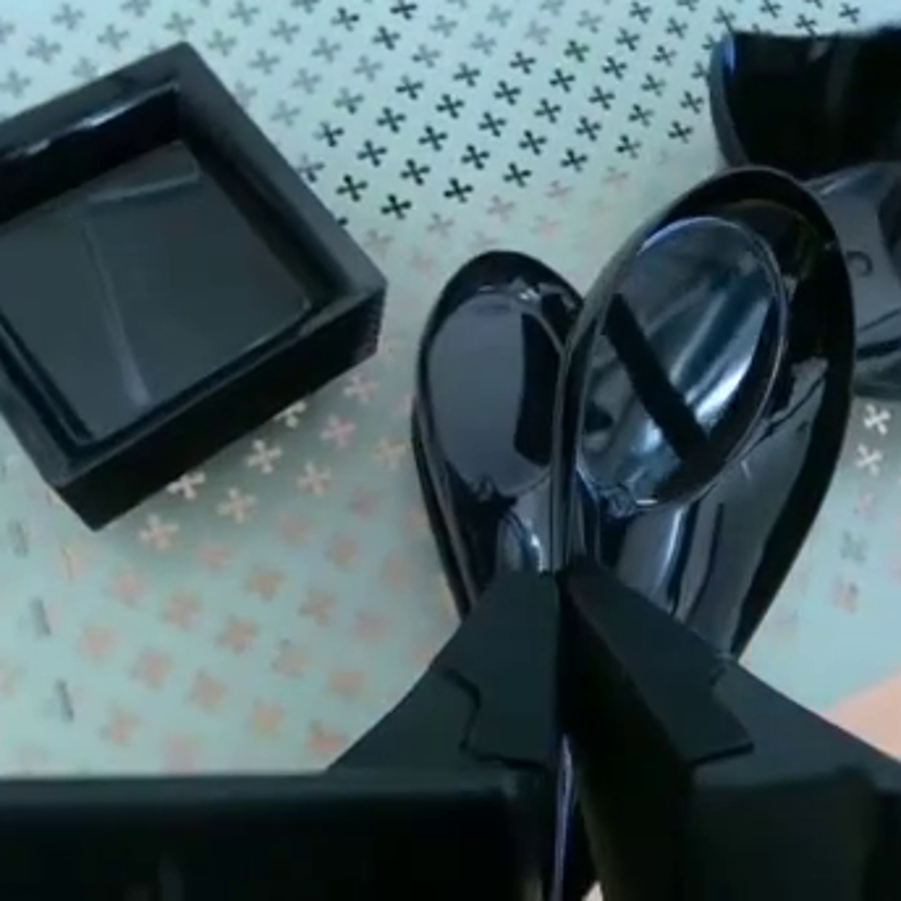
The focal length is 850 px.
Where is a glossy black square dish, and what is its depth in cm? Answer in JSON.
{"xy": [147, 284], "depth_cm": 14.7}
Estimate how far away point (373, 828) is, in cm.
3.5
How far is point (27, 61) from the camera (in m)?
0.195
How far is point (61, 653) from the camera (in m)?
0.153
